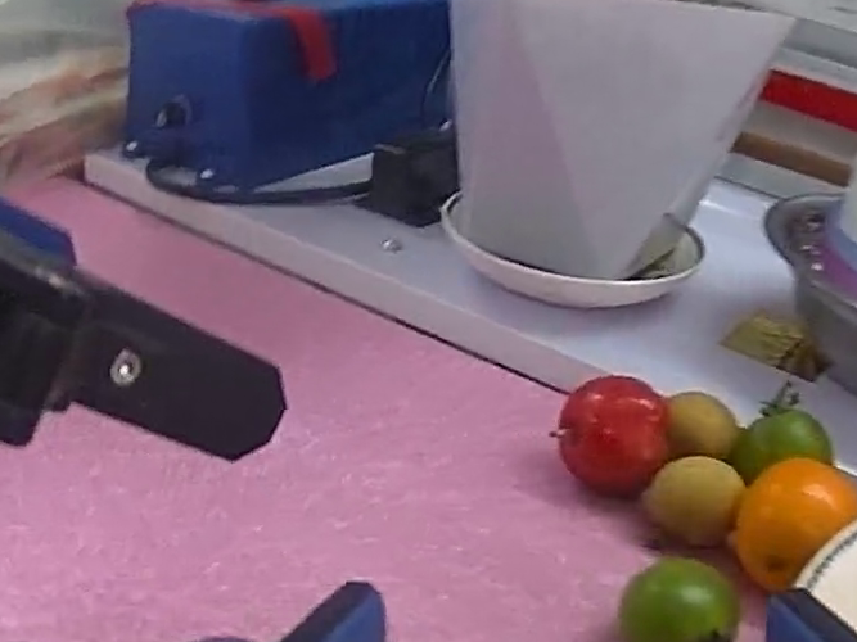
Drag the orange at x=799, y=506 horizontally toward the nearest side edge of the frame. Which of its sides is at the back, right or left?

left

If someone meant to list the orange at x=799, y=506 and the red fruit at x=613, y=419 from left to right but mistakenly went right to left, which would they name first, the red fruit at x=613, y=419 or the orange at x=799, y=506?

the orange

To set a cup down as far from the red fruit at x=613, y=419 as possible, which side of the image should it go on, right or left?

left

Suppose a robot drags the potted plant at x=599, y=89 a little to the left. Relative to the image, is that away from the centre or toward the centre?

toward the centre

